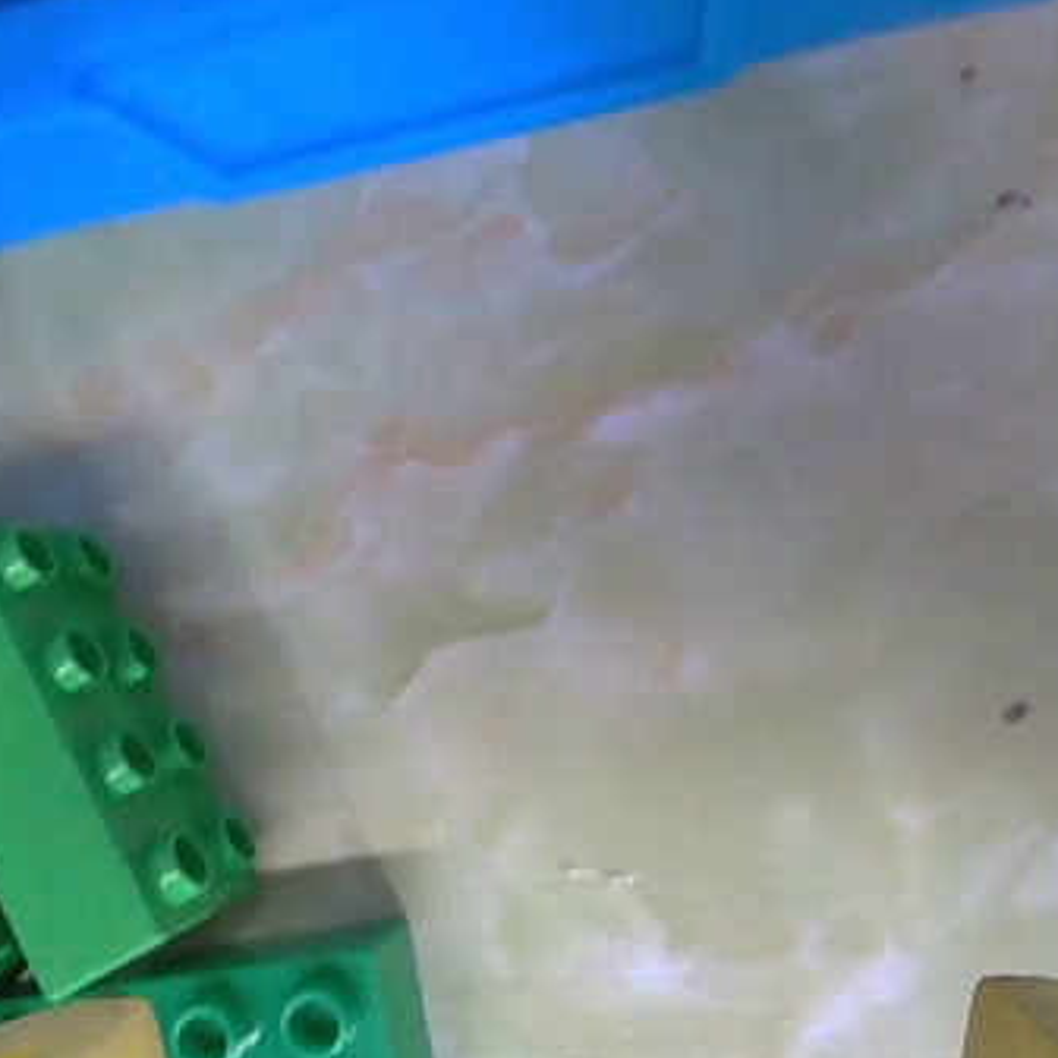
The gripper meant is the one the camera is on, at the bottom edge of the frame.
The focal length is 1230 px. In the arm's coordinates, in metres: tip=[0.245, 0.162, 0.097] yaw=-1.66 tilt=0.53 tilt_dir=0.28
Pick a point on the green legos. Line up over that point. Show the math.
Green legos: pixel (45, 741)
Going straight down, the gripper lands at: (682, 851)
Gap right in the picture ~ -0.080 m
Gap up in the picture ~ 0.019 m
Picture right, in the arm's axes = (cos(yaw), sin(yaw)) = (cos(-1.66), sin(-1.66)) = (-0.089, -0.996)
Picture up, in the arm's axes = (-sin(yaw), cos(yaw)) = (0.996, -0.089)
Move = gap right * picture right + gap up * picture up = -0.080 * (-0.089, -0.996) + 0.019 * (0.996, -0.089) = (0.026, 0.078) m
Target = tip + move = (0.245, 0.162) + (0.026, 0.078) = (0.271, 0.240) m
Length of the move = sqrt(0.026**2 + 0.078**2) = 0.082 m
Already lined up (within 0.02 m)? 0.082 >= 0.02, so no
